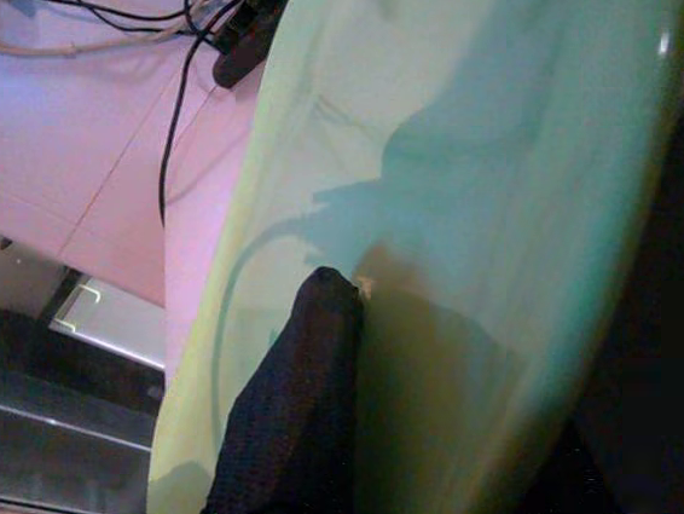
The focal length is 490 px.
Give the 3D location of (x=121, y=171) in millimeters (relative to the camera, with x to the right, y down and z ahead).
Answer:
(-313, -122, 687)

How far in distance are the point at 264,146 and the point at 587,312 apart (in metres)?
0.17

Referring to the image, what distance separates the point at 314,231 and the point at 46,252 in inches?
27.76

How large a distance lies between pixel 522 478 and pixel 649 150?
0.05 metres

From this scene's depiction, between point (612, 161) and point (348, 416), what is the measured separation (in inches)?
2.10

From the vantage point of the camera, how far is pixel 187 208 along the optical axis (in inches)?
18.43

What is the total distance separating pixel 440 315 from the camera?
0.08 meters

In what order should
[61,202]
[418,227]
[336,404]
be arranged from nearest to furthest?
[336,404] → [418,227] → [61,202]

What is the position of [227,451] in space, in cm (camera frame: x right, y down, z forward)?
(-1.5, 2.6, 6.5)

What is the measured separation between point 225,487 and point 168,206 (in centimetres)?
50.6

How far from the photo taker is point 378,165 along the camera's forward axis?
12.6 centimetres

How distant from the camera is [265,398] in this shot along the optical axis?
0.07 meters

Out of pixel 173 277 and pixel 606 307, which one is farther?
pixel 173 277

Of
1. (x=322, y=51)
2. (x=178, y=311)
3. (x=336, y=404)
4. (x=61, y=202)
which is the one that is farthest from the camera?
(x=61, y=202)

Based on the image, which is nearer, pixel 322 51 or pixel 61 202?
pixel 322 51

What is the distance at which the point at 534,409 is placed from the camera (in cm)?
6.6

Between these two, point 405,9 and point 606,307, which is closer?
point 606,307

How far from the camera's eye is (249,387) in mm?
71

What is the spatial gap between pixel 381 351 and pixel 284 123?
5.51 inches

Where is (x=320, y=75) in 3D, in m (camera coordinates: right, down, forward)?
(-0.008, -0.069, 0.182)

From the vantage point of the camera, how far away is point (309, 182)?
162mm

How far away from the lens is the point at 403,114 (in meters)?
0.12

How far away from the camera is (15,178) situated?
652 millimetres
